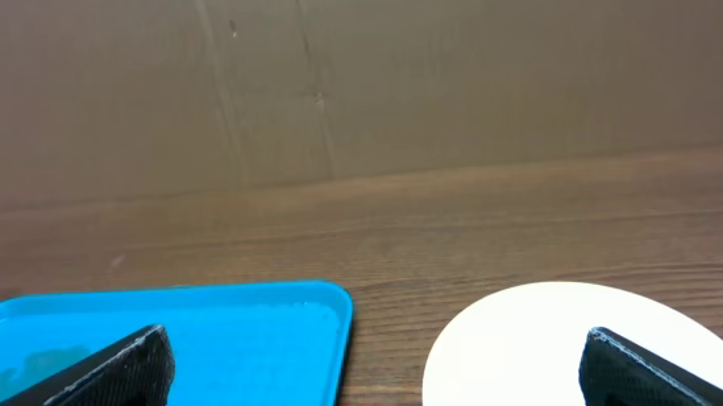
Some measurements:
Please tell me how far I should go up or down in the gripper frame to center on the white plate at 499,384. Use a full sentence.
The up/down offset of the white plate at 499,384 from the tool axis, in the tool frame, is 15.9 cm down.
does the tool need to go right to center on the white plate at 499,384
Yes
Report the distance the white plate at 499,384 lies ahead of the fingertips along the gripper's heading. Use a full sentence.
The fingertips would draw level with the white plate at 499,384 after a forward move of 13.0 cm.
